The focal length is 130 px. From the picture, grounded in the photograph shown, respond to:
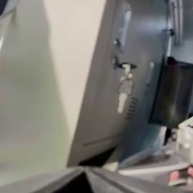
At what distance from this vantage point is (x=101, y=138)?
23.4 cm

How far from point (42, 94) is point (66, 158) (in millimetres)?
110

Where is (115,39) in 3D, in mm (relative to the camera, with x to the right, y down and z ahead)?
(30, -91, 198)

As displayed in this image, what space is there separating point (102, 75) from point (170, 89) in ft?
2.600

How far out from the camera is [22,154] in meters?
0.218

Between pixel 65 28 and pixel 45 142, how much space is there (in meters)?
0.186

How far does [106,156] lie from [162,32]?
0.639m

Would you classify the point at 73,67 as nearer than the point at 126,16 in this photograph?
Yes

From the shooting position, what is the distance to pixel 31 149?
202 mm

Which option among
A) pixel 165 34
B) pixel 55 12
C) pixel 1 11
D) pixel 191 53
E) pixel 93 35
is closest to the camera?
pixel 93 35

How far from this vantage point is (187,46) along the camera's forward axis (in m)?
5.257

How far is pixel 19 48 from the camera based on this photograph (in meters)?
0.283

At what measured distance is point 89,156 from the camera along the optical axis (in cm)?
20.7

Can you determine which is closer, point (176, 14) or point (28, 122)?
point (28, 122)

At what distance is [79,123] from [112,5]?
0.181m

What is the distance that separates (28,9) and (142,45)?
33.0cm

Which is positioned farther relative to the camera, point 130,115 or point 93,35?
point 130,115

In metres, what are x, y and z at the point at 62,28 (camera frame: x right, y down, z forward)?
(-0.056, -0.115, 0.197)

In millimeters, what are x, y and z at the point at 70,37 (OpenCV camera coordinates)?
(-38, -91, 183)

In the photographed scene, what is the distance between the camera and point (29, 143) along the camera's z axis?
207 millimetres

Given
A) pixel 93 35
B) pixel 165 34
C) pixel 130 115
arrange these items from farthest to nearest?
pixel 165 34, pixel 130 115, pixel 93 35

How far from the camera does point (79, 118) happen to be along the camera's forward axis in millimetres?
162

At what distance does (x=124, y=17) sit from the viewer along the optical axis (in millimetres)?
212
